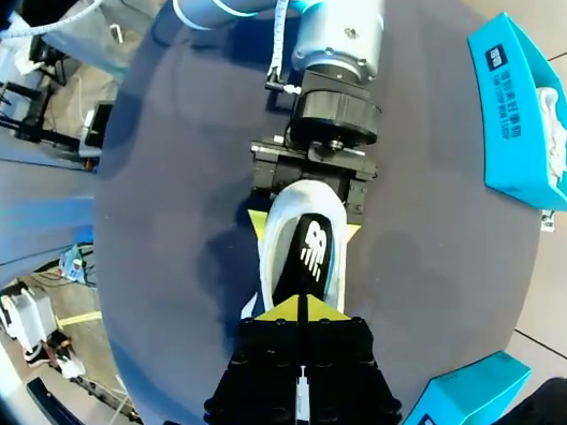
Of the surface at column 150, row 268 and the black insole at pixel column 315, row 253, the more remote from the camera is the surface at column 150, row 268.
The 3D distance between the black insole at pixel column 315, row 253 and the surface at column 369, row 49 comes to 22.2 cm.
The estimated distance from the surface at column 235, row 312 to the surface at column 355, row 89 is 29.7 cm.
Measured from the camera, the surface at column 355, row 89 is 17.5 cm away.
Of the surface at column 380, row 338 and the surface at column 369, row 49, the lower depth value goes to the surface at column 369, row 49.
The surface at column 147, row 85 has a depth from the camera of 25.8 cm.
